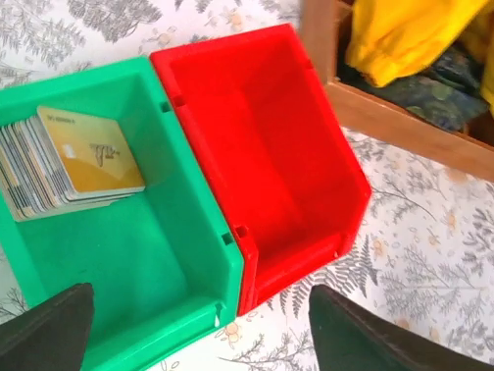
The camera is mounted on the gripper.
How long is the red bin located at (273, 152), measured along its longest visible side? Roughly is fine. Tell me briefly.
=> Probably 18 cm.
